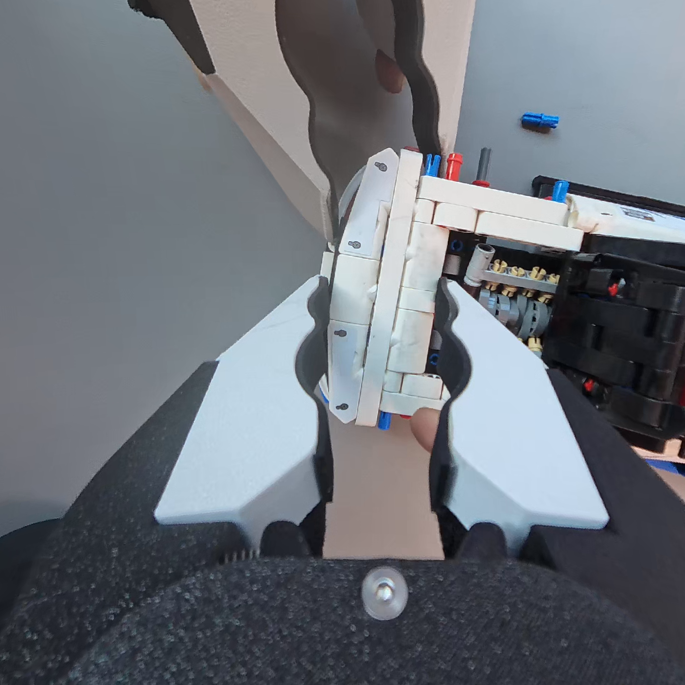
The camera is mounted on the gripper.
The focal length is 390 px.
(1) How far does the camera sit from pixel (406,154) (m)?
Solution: 0.130 meters or so.
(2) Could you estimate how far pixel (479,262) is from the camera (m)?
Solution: About 0.143 meters from the camera.
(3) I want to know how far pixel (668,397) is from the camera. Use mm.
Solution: The depth is 101 millimeters.
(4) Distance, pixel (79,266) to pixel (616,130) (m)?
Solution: Roughly 0.253 meters.
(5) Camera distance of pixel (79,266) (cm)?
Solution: 18.6 centimeters, roughly.
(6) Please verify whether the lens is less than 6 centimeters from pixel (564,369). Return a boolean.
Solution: false
